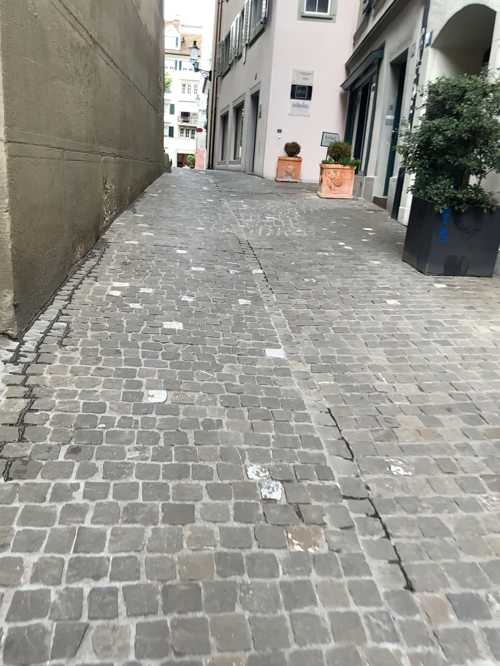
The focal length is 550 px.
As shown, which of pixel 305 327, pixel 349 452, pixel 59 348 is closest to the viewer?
pixel 349 452

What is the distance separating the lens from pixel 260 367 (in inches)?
114

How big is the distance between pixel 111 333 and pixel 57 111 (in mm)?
1493

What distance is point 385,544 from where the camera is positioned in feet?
5.88

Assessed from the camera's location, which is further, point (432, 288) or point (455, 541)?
point (432, 288)

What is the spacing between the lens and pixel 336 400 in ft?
8.64

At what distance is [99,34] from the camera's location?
4.90 meters

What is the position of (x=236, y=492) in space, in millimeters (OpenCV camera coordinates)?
(-42, 581, 1936)

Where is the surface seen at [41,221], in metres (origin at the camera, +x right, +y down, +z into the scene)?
(-1.15, -0.58, 3.07)

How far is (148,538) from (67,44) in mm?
3396

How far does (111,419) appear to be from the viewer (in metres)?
2.26

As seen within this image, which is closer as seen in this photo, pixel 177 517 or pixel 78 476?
pixel 177 517

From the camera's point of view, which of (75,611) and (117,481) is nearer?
(75,611)

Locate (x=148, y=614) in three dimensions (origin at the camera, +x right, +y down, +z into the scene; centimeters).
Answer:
(-26, 75, 143)

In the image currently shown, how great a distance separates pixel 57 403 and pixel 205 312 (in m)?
1.41

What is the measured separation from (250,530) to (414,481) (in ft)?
2.32

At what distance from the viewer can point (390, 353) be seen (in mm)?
3146

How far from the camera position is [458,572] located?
1693 mm

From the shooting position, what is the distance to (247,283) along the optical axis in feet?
13.9

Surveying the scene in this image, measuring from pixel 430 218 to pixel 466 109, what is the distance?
92 cm

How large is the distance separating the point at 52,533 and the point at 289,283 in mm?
2999

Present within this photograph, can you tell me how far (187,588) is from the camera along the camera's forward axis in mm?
1523

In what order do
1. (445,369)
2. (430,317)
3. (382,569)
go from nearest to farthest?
(382,569), (445,369), (430,317)
